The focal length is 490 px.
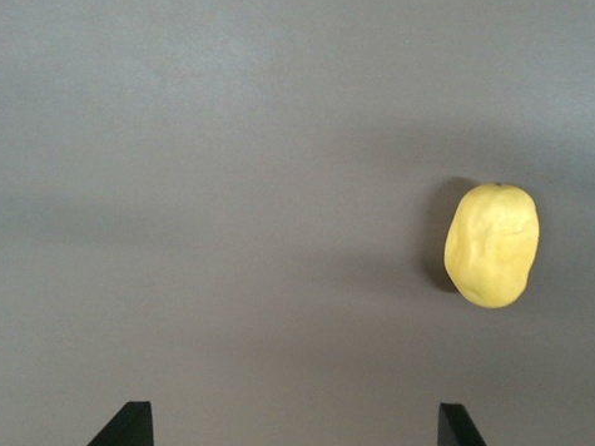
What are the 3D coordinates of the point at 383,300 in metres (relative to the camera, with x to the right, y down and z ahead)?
(0.064, 0.057, 0.354)

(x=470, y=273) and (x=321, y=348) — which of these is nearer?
(x=470, y=273)

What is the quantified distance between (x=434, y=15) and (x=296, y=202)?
0.492 ft

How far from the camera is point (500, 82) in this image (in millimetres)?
313

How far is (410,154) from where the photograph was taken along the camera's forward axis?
12.94 inches

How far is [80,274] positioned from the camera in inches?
14.67

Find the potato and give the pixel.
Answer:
(491, 246)

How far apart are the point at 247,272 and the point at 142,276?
8.0 cm

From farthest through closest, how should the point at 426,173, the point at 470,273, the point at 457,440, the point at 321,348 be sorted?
the point at 321,348, the point at 426,173, the point at 470,273, the point at 457,440

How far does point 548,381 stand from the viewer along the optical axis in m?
0.35

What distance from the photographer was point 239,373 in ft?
1.24

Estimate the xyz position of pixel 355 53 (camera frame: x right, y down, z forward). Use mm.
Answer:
(38, -110, 319)

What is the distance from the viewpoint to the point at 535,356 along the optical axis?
351 mm

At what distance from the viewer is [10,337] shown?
0.39m

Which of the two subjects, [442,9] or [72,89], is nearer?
[442,9]

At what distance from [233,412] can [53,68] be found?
28.4cm

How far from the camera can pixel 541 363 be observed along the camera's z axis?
352 millimetres

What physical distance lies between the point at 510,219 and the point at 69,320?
0.33 meters
